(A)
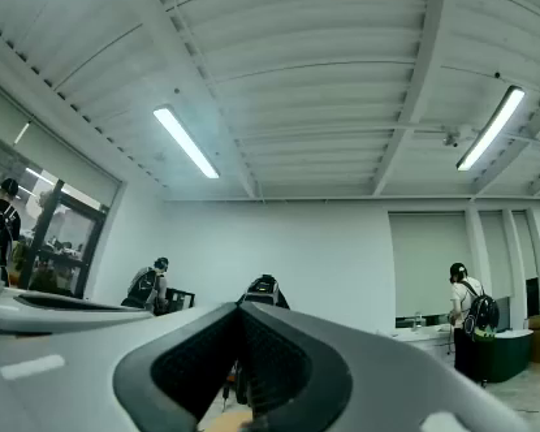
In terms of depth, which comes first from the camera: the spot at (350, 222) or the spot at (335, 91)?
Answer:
The spot at (335, 91).
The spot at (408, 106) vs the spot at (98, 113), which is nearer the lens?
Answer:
The spot at (408, 106).
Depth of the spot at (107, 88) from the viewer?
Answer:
Around 1.39 meters.
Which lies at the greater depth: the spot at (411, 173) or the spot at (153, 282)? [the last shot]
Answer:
The spot at (411, 173).
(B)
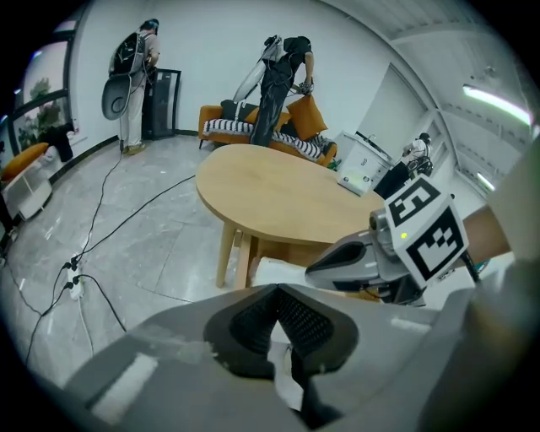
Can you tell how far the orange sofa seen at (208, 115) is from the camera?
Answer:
Around 1.08 meters.
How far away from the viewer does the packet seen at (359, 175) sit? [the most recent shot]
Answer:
Around 0.46 meters.
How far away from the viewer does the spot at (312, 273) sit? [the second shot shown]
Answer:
Around 0.16 meters.
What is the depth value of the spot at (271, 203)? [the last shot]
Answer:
Around 0.25 meters.
